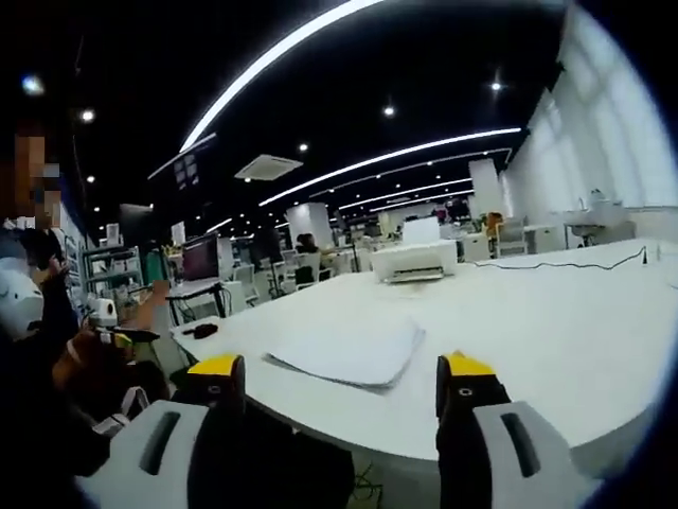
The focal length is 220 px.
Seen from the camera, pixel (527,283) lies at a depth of 21 inches.
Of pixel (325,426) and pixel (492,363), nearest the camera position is pixel (325,426).
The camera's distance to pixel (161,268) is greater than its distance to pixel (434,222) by 8 inches.
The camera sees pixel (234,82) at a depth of 54 inches.
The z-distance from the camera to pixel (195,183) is 35 inches.
